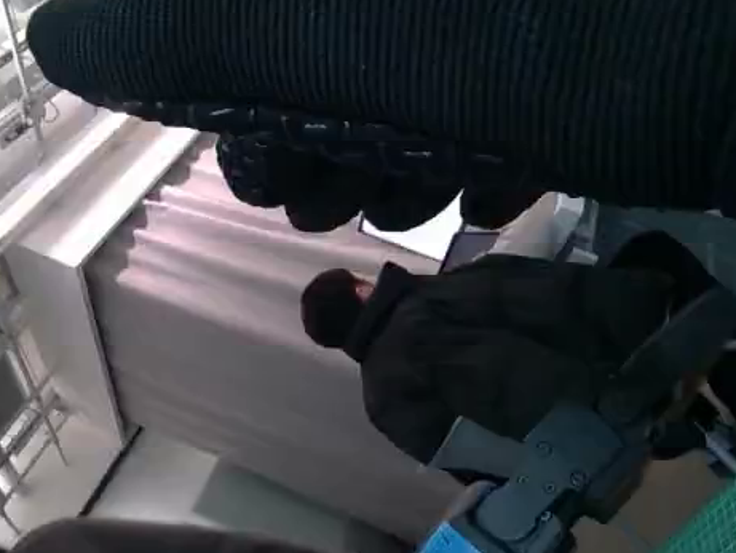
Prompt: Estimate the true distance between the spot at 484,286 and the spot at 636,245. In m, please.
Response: roughly 0.59 m

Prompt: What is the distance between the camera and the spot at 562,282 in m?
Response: roughly 1.43 m

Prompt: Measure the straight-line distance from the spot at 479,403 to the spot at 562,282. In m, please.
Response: roughly 0.32 m

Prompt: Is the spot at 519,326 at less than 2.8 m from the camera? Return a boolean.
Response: true

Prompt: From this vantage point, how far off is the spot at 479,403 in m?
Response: roughly 1.36 m

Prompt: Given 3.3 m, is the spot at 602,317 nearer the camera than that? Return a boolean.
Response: true

